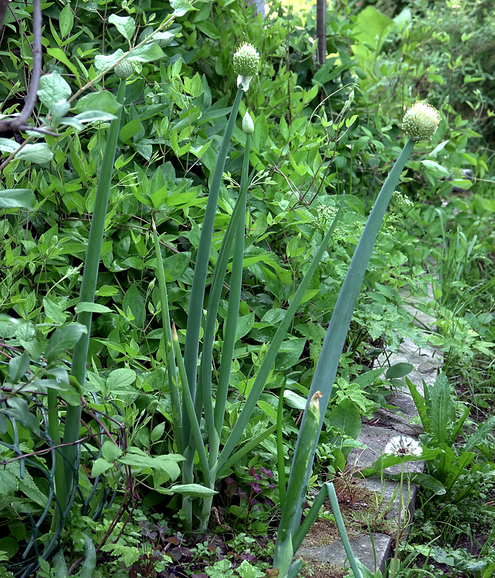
dist the broad green leaf at [441, 409] to the tall green stalk at [338, 335]	2 feet
farther one between the broad green leaf at [441, 409] and the thin plant stalk at [198, 302]	The broad green leaf
line length the small white flower cluster at [402, 447] to the white flower head at [246, 64]	2 feet
